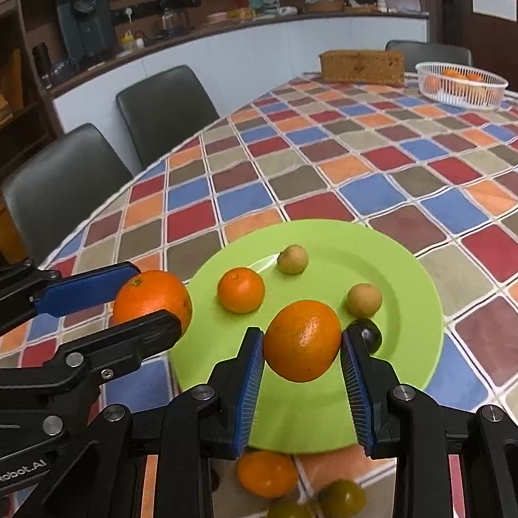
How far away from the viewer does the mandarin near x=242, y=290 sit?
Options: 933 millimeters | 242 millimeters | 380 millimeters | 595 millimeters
242 millimeters
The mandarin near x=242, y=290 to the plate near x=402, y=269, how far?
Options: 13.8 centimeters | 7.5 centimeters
13.8 centimeters
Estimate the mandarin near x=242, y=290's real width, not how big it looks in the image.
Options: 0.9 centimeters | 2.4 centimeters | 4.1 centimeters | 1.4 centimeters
4.1 centimeters
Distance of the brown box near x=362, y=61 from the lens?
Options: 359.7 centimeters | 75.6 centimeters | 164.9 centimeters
75.6 centimeters
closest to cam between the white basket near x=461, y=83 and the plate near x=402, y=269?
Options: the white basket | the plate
the plate
